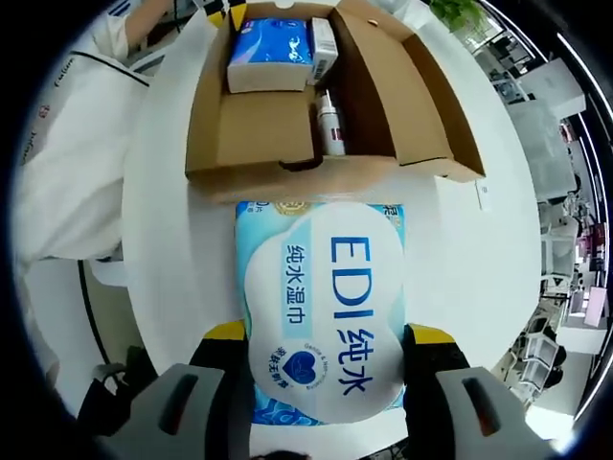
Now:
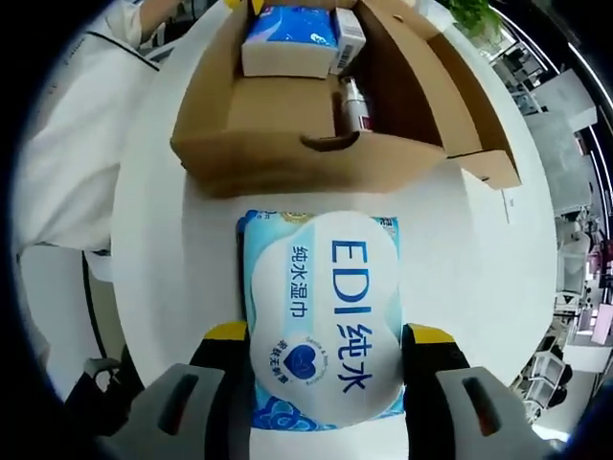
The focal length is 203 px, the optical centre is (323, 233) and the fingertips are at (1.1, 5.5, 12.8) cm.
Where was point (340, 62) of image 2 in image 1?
[316, 74]
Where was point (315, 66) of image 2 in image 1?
[293, 81]
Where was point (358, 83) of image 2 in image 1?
[332, 94]
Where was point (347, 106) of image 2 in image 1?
[321, 119]
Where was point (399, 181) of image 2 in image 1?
[367, 184]
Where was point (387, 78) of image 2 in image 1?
[355, 91]
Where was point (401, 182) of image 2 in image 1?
[369, 185]
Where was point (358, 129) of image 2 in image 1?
[329, 143]
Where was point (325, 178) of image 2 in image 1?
[303, 187]
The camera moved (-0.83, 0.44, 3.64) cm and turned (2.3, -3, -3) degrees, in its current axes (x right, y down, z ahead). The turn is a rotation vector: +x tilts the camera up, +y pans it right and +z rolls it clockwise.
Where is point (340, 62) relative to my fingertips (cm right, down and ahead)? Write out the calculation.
Match in image 1: (316, 74)
Lens distortion: too large to triangulate
Depth by eye ≈ 17.3 cm
Right of the camera ≈ 2.0 cm
Down from the camera ≈ -20.1 cm
From the fingertips = (right, down, depth) − fingertips = (2.0, -20.1, 17.3) − (1.1, 5.5, 12.8) = (0.9, -25.6, 4.5) cm
Would the fingertips close on that exact spot? no
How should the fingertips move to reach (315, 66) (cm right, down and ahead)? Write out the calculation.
Match in image 1: (293, 81)
Lens distortion: too large to triangulate
Depth by eye ≈ 16.6 cm
Right of the camera ≈ -0.8 cm
Down from the camera ≈ -18.4 cm
From the fingertips = (right, down, depth) − fingertips = (-0.8, -18.4, 16.6) − (1.1, 5.5, 12.8) = (-1.9, -23.9, 3.8) cm
Would the fingertips close on that exact spot? no
